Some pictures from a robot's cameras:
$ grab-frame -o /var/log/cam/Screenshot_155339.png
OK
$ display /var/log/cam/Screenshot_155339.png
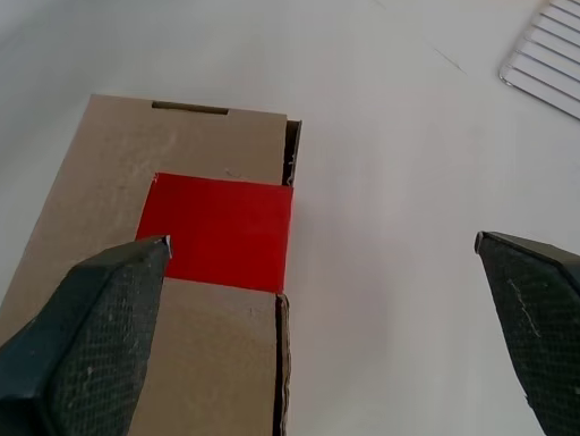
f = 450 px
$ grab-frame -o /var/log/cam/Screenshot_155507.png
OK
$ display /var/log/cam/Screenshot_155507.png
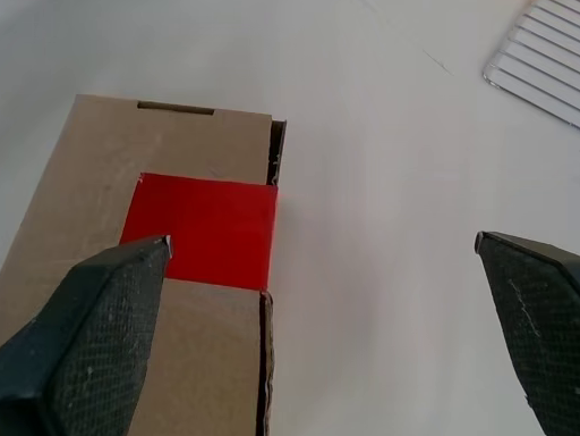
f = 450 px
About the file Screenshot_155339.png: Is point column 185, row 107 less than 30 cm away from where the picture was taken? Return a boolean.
True
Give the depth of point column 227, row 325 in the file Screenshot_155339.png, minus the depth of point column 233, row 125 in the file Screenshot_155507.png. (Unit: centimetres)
-5.5
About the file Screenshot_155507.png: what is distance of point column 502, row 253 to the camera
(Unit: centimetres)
9.1
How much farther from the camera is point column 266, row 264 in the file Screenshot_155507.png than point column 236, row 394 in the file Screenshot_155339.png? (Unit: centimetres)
2.8
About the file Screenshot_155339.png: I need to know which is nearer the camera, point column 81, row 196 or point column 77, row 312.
point column 77, row 312
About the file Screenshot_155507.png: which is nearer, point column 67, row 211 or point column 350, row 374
point column 67, row 211
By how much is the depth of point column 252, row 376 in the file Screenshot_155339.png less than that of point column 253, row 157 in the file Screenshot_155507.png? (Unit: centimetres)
5.5
